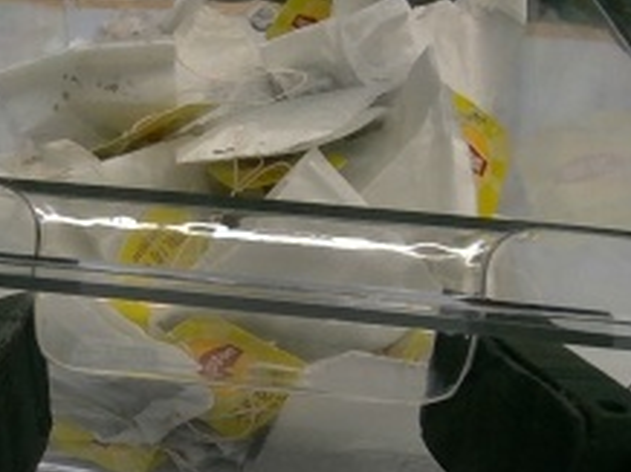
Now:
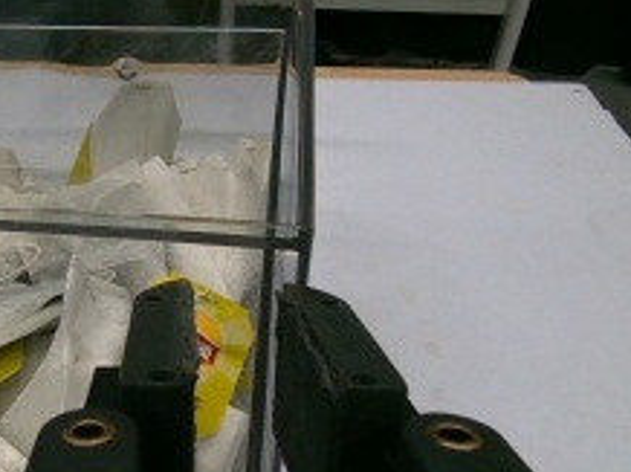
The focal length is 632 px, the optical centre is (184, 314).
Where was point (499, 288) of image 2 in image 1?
out of view
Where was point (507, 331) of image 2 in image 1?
out of view
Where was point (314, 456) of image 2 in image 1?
on the gripper
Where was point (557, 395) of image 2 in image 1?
out of view
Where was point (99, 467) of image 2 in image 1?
on the gripper
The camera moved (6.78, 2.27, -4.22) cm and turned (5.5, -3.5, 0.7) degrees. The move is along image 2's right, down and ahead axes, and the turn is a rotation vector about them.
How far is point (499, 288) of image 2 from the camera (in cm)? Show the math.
Same point in image 1: out of view, so can't triangulate
Depth by eye ≈ 25.4 cm
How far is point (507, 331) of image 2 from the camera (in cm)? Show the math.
Same point in image 1: out of view, so can't triangulate
Depth by eye ≈ 23.7 cm
